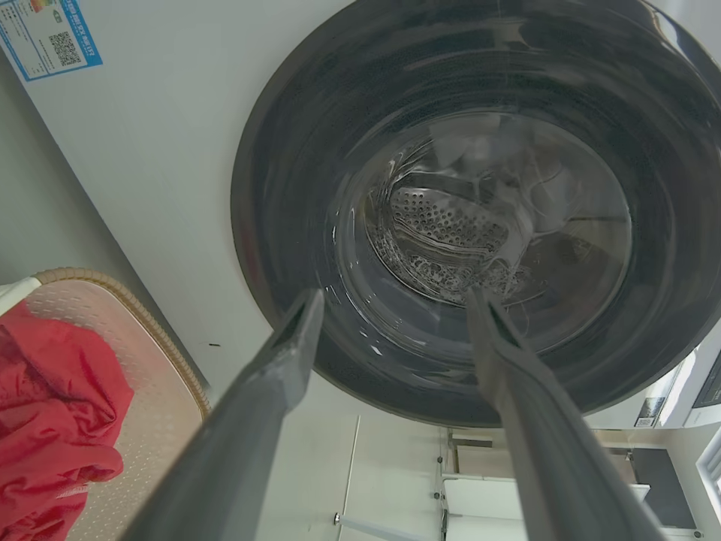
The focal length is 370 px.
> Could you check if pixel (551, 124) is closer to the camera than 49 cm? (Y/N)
Y.
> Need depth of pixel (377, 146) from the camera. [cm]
32.9
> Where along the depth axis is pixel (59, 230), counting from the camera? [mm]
456
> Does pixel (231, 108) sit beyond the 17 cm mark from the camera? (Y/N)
Y.
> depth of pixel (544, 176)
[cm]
32.2
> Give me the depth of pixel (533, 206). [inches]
13.5
